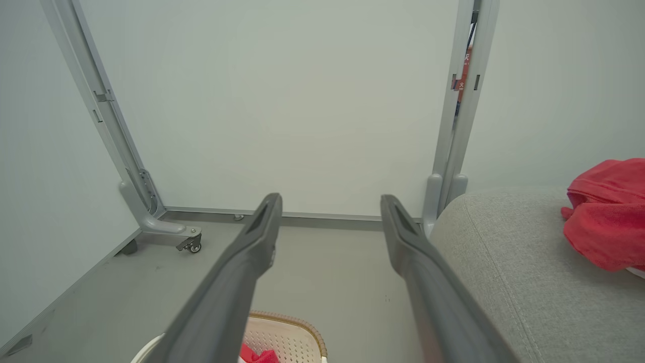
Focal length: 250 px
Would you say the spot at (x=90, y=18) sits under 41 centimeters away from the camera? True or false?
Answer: False
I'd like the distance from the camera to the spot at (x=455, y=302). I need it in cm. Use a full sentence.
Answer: Looking through the camera, the spot at (x=455, y=302) is about 6.2 centimeters away.
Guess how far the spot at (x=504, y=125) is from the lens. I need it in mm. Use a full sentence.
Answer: From the viewpoint of this photo, the spot at (x=504, y=125) is 609 millimeters away.
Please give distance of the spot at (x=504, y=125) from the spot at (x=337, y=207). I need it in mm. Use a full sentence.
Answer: The real-world distance between the spot at (x=504, y=125) and the spot at (x=337, y=207) is approximately 505 millimeters.
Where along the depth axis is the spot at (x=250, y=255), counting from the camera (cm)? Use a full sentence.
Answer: The distance between the lens and the spot at (x=250, y=255) is 8.1 centimeters.
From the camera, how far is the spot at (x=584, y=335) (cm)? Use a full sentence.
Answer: The depth of the spot at (x=584, y=335) is 20.4 centimeters.
